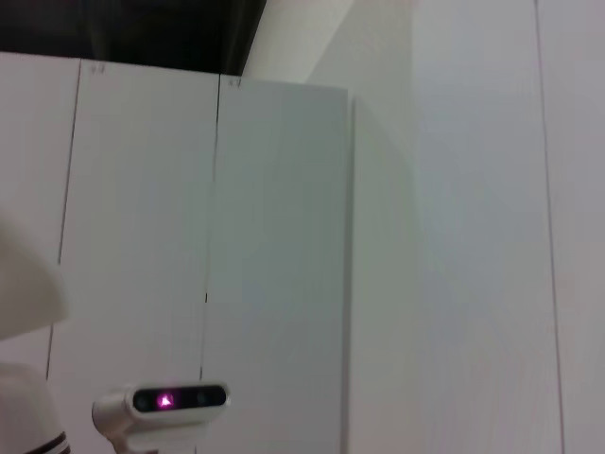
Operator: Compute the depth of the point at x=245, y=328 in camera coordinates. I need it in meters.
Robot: 1.338 m.
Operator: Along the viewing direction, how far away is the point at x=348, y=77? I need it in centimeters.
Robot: 144.5 cm.
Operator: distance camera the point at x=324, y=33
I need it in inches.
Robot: 65.3 in.
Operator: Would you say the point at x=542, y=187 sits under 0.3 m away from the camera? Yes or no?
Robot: No.
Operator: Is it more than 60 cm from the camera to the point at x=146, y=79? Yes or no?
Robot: Yes.
